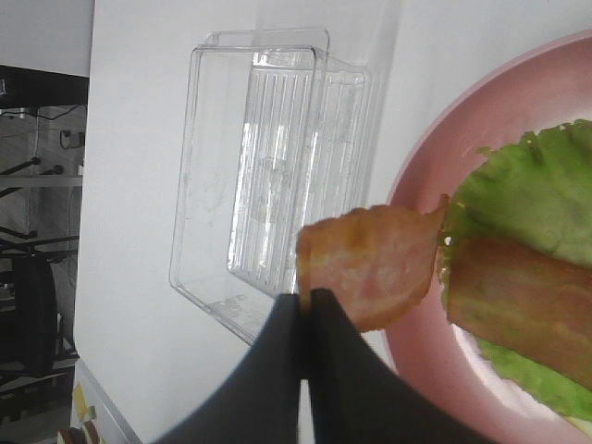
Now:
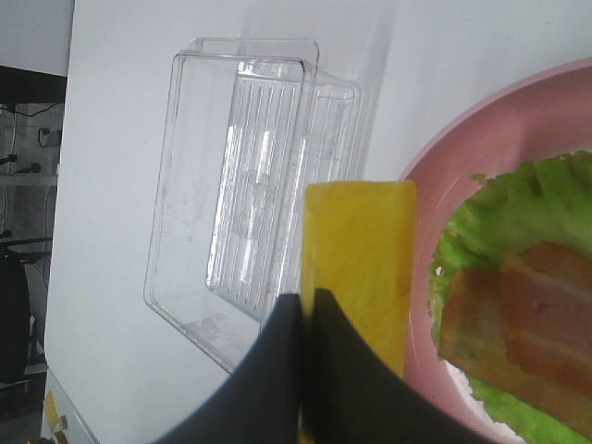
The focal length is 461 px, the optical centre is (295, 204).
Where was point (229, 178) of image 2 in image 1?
[247, 166]
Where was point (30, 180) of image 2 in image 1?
[54, 182]
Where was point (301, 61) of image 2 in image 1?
[312, 49]
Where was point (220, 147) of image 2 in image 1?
[237, 137]
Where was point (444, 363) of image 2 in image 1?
[453, 326]
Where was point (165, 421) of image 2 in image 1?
[191, 401]
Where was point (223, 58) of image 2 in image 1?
[238, 50]
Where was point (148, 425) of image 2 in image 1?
[175, 406]
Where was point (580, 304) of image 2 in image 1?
[579, 264]
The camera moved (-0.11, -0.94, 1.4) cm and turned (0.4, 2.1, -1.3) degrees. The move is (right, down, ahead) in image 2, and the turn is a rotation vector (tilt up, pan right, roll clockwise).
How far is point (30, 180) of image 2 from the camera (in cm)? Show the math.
In image 1: (54, 182)
Lens distortion: small
With the camera's turn undone = (54, 182) rotated by (-0.4, -2.1, 1.3) degrees = (33, 179)
Disparity in x = 33 - 30 = 3 px, too small to triangulate
Estimated depth ≈ 228.8 cm
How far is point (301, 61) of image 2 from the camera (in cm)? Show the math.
In image 1: (312, 49)
Lens distortion: small
With the camera's turn undone = (312, 49) rotated by (-0.4, -2.1, 1.3) degrees = (299, 53)
Disparity in y = 53 - 61 = -8 px, too small to triangulate
Estimated depth ≈ 23.5 cm
